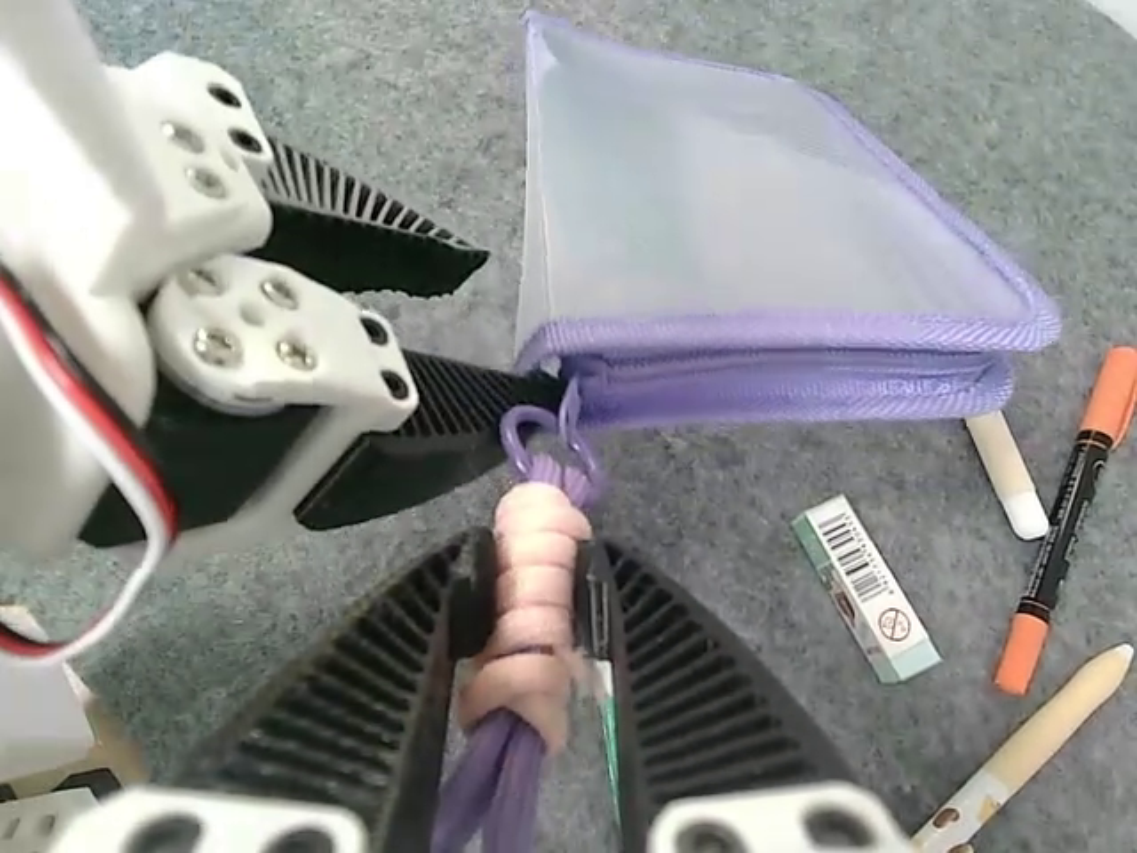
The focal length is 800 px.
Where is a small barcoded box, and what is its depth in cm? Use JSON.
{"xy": [866, 585], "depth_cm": 25.4}
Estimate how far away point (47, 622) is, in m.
0.246
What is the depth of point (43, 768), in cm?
23.0
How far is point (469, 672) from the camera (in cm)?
11.6
